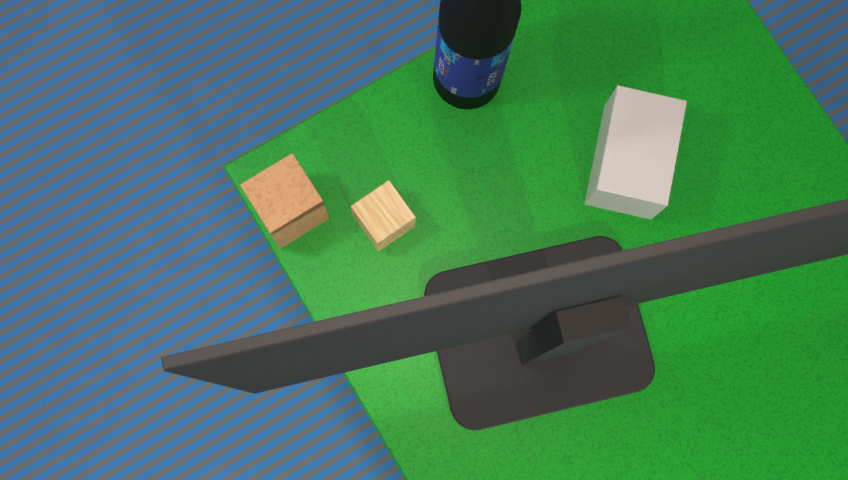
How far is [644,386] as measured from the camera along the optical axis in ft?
3.370

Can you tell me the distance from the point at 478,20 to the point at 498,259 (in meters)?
0.276

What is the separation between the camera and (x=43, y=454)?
160.0 centimetres

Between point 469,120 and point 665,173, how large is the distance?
222 millimetres

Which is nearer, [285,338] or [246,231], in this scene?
[285,338]

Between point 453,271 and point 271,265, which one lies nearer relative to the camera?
point 453,271

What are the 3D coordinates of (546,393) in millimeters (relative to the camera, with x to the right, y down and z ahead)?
(127, 160, 1023)

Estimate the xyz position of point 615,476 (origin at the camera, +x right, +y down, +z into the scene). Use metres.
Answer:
(0.198, 0.245, 1.019)

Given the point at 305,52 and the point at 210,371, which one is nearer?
the point at 210,371

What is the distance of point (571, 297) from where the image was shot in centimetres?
69.4

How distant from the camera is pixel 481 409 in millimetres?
1018

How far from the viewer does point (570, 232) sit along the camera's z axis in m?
1.066

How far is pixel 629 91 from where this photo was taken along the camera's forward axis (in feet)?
3.363

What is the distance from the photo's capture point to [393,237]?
103.8 centimetres

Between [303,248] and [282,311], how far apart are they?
61.9 cm

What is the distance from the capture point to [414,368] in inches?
40.72

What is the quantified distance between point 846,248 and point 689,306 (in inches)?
8.88
